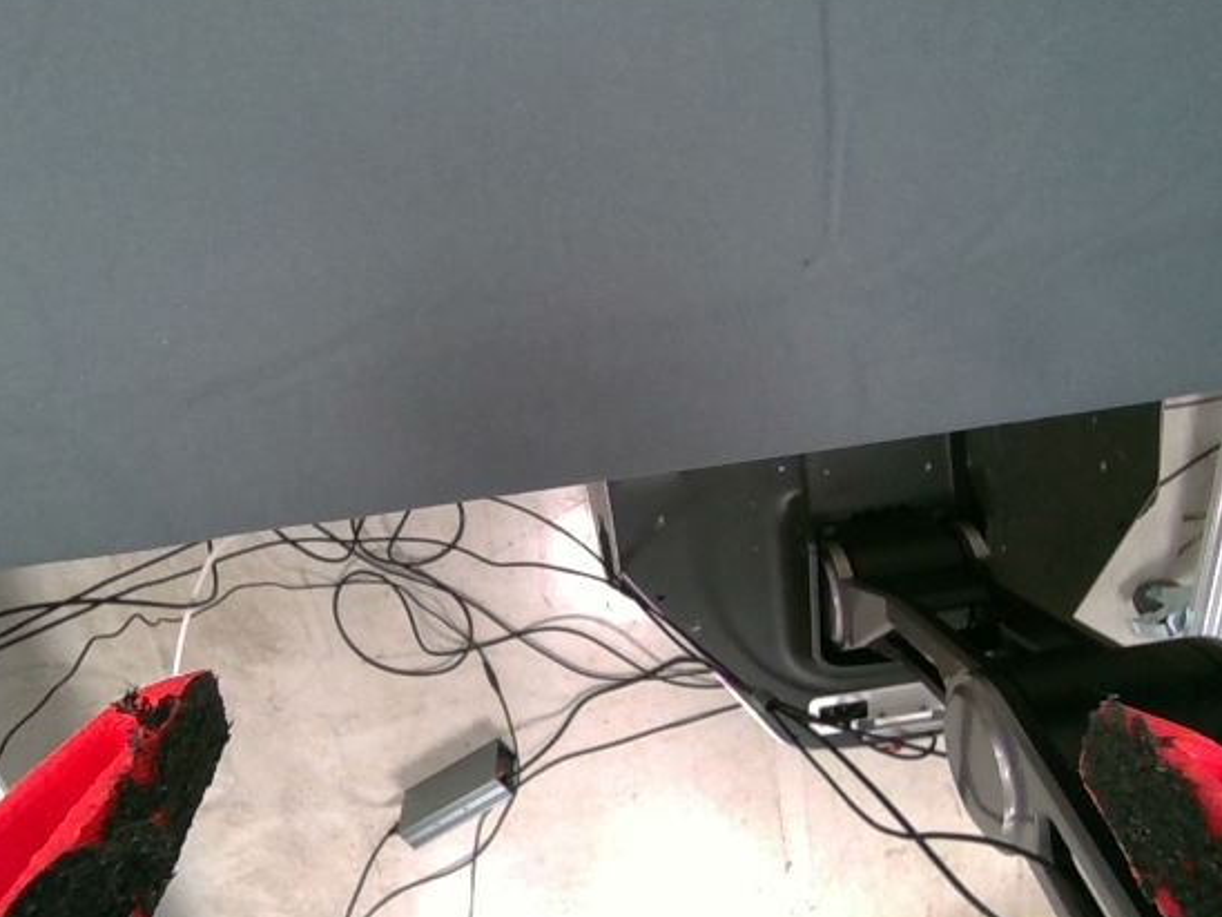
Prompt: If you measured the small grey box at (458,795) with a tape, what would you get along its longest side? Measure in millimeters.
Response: 223 millimeters

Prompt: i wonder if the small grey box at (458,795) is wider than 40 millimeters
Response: yep

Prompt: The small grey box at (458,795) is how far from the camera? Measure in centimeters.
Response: 137.1 centimeters

